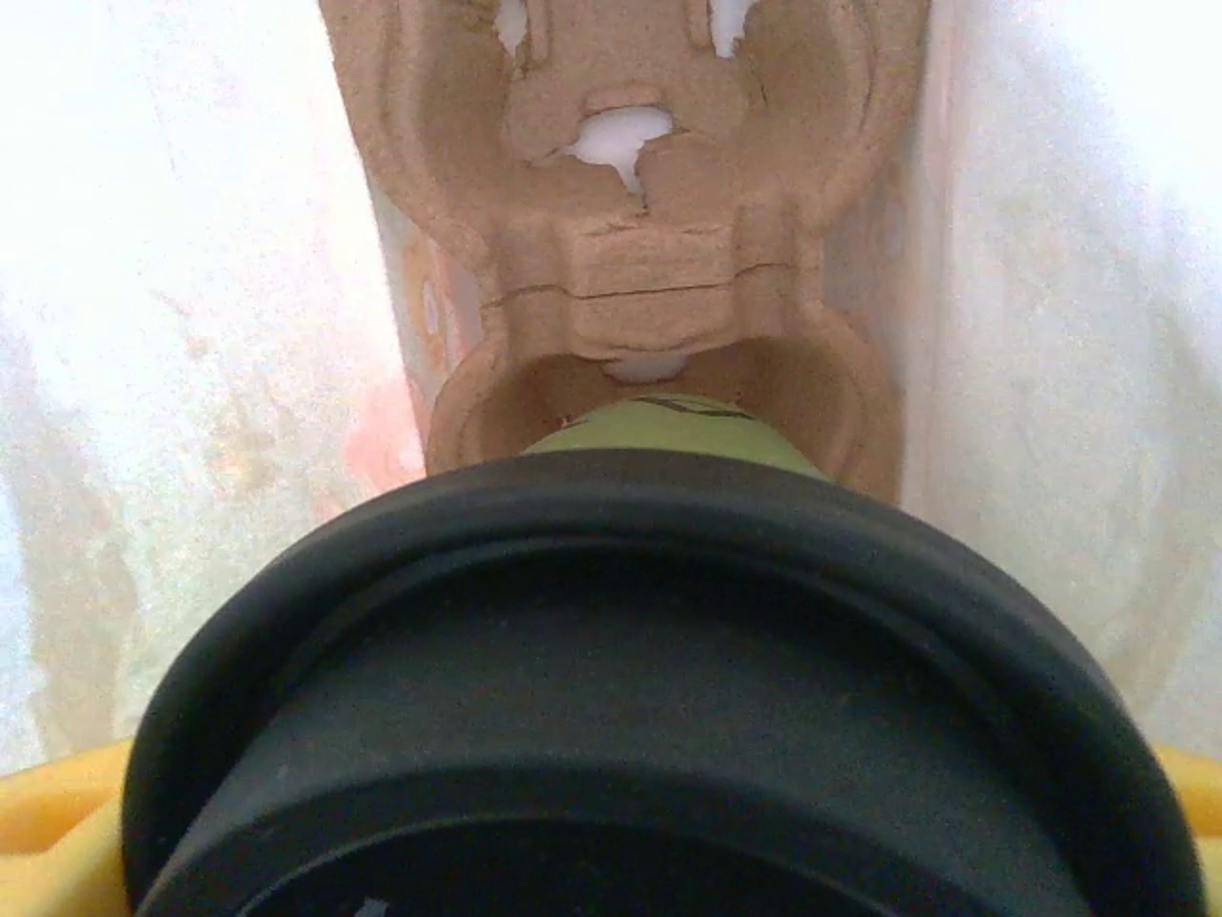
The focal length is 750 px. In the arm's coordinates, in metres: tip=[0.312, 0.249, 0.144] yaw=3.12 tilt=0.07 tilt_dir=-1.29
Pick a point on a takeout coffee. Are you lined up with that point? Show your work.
Takeout coffee: at (652, 709)
Going straight down, the gripper lands at: (618, 486)
Error right in the image: about 0.003 m
Error up in the image: about 0.035 m (measured in the arm's xy plane; from this camera angle, the point appears below the landing spot)
Image right, in the arm's axes = (cos(yaw), sin(yaw)) = (cos(3.12), sin(3.12)) = (-1.000, 0.022)
Image up, in the arm's axes = (-sin(yaw), cos(yaw)) = (-0.022, -1.000)
Move = error right * image right + error up * image up = 0.003 * (-1.000, 0.022) + 0.035 * (-0.022, -1.000) = (-0.004, -0.035) m
New position = tip + move = (0.312, 0.249) + (-0.004, -0.035) = (0.308, 0.214) m
Distance to move = sqrt((-0.004)^2 + (-0.035)^2) = 0.035 m
Lined up (within 0.02 m)? 0.035 >= 0.02, so no
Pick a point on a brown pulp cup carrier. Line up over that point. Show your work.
Brown pulp cup carrier: at (631, 251)
Going straight down, the gripper lands at: (618, 486)
Error right in the image: about 0.003 m
Error up in the image: about 0.050 m
Image right, in the arm's axes = (cos(yaw), sin(yaw)) = (cos(3.12), sin(3.12)) = (-1.000, 0.022)
Image up, in the arm's axes = (-sin(yaw), cos(yaw)) = (-0.022, -1.000)
Move = error right * image right + error up * image up = 0.003 * (-1.000, 0.022) + 0.050 * (-0.022, -1.000) = (-0.004, -0.050) m
New position = tip + move = (0.312, 0.249) + (-0.004, -0.050) = (0.308, 0.199) m
Distance to move = sqrt((-0.004)^2 + (-0.050)^2) = 0.050 m
Lined up before moving (within 0.02 m)? 0.050 >= 0.02, so no
